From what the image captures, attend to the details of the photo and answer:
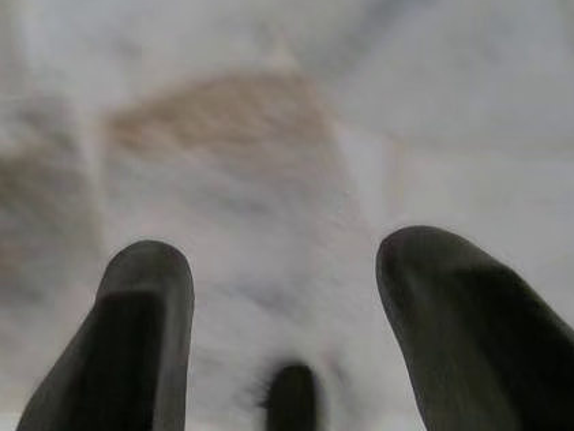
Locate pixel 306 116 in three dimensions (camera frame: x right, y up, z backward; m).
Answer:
(0.022, 0.121, -0.697)

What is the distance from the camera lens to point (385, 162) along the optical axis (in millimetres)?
681

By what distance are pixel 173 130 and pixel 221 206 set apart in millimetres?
123

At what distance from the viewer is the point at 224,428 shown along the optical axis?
2.061ft

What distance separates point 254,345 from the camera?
64.4cm

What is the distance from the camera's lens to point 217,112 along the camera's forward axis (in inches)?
27.91

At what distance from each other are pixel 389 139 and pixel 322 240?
14.7 cm

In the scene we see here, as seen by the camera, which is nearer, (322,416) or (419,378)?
(419,378)

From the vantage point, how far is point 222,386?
637 millimetres

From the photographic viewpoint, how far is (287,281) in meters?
0.656

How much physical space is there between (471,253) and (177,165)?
0.630 m

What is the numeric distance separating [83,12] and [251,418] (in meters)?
0.616

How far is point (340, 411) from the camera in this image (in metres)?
0.629

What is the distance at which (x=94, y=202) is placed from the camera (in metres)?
0.698

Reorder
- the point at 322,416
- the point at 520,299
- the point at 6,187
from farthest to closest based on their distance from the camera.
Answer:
the point at 6,187
the point at 322,416
the point at 520,299

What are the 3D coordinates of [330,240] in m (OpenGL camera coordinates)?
(0.050, -0.031, -0.663)

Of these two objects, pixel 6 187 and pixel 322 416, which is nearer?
pixel 322 416

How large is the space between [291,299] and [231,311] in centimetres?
7.3

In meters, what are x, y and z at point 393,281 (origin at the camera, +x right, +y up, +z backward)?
(0.018, -0.011, -0.096)

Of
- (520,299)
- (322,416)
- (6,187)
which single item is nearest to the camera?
(520,299)

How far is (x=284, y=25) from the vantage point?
2.431 feet

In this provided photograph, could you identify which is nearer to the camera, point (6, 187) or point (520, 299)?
point (520, 299)

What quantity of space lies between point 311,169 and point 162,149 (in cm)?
19.1
